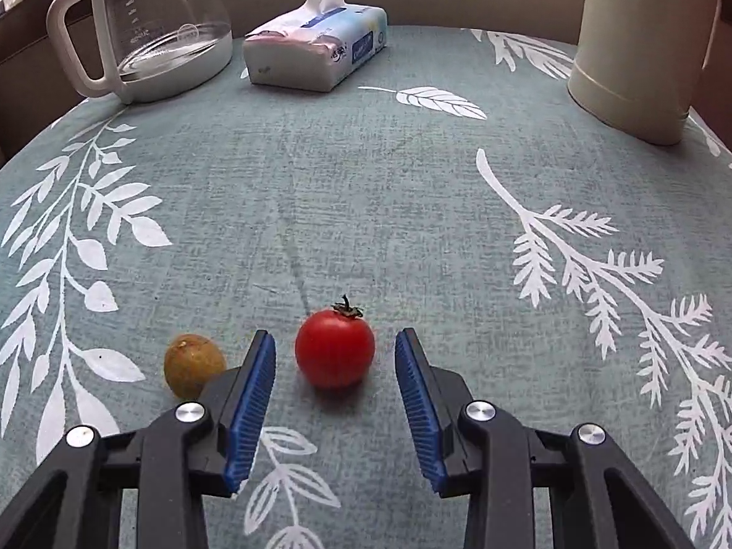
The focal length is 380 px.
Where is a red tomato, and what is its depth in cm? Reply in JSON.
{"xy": [333, 346], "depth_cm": 12.8}
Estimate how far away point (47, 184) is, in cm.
26.4
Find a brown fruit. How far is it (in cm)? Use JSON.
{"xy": [192, 360], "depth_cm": 12.8}
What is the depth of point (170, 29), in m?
0.33
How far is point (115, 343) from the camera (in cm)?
16.0
